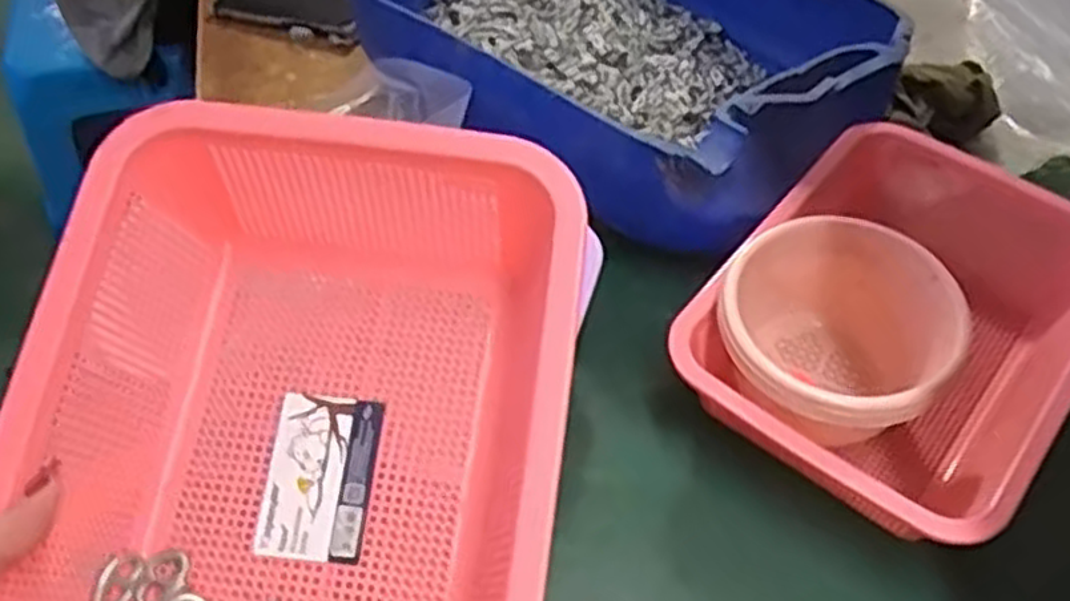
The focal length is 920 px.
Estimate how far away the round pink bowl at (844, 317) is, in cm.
61.8
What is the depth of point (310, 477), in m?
0.382
